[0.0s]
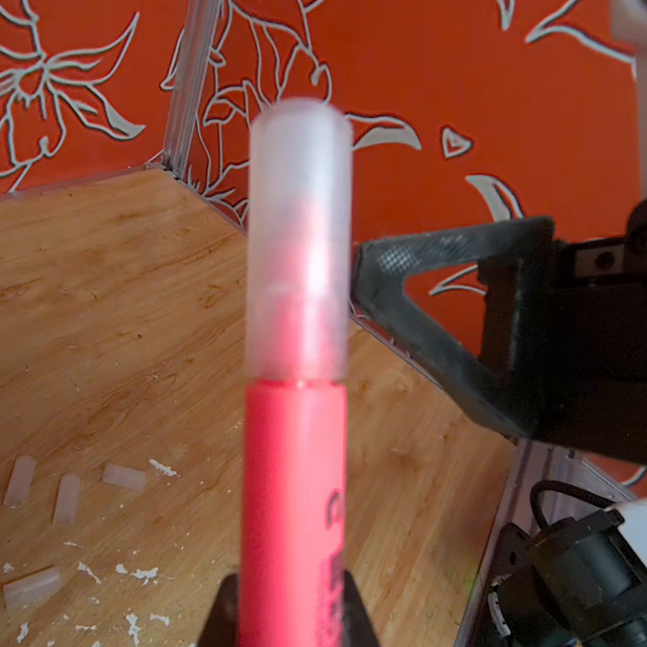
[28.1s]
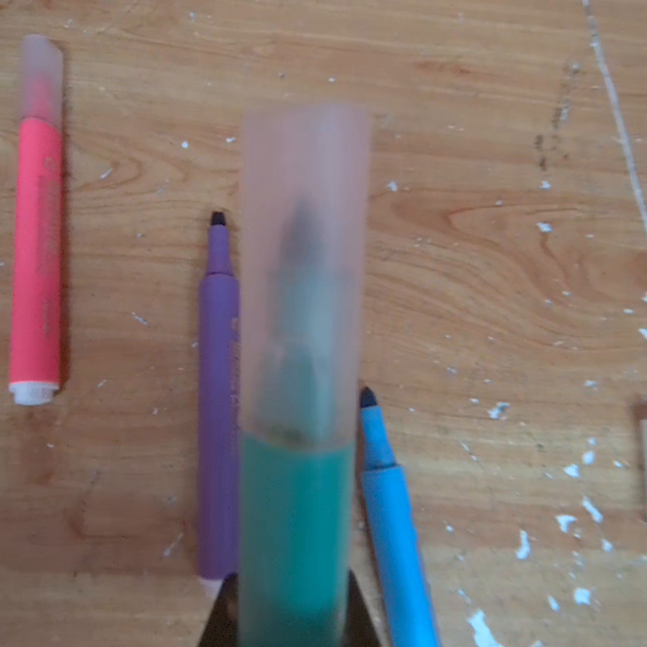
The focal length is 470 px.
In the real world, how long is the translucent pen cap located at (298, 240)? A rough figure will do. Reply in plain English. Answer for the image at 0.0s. Around 4 cm long.
